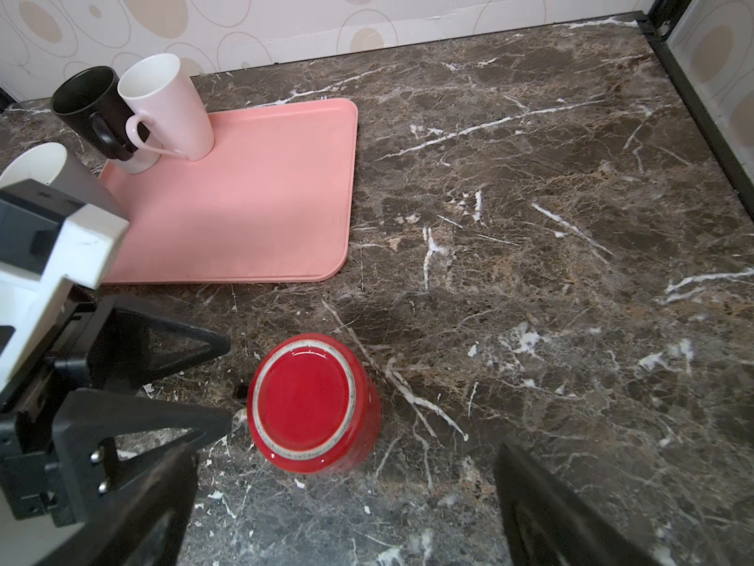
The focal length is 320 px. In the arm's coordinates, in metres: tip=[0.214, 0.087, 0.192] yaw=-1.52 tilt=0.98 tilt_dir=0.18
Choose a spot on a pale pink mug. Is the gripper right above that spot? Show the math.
Pale pink mug: at (158, 93)
Where the gripper would land: (388, 465)
Offset right in the image ≈ -0.235 m
Offset up in the image ≈ 0.346 m
Image right, in the arm's axes = (cos(yaw), sin(yaw)) = (cos(-1.52), sin(-1.52)) = (0.051, -0.999)
Image up, in the arm's axes = (-sin(yaw), cos(yaw)) = (0.999, 0.051)
Move = offset right * image right + offset up * image up = -0.235 * (0.051, -0.999) + 0.346 * (0.999, 0.051) = (0.334, 0.252) m
New position = tip + move = (0.214, 0.087) + (0.334, 0.252) = (0.548, 0.339) m
Length of the move = sqrt(0.334^2 + 0.252^2) = 0.418 m
Lined up (within 0.02 m)? 0.418 >= 0.02, so no
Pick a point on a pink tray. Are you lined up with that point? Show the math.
Pink tray: at (237, 217)
Where the gripper would land: (388, 465)
Offset right in the image ≈ -0.172 m
Offset up in the image ≈ 0.252 m
Image right, in the arm's axes = (cos(yaw), sin(yaw)) = (cos(-1.52), sin(-1.52)) = (0.051, -0.999)
Image up, in the arm's axes = (-sin(yaw), cos(yaw)) = (0.999, 0.051)
Move = offset right * image right + offset up * image up = -0.172 * (0.051, -0.999) + 0.252 * (0.999, 0.051) = (0.243, 0.185) m
New position = tip + move = (0.214, 0.087) + (0.243, 0.185) = (0.457, 0.272) m
Length of the move = sqrt(0.243^2 + 0.185^2) = 0.305 m
Lined up (within 0.02 m)? 0.305 >= 0.02, so no
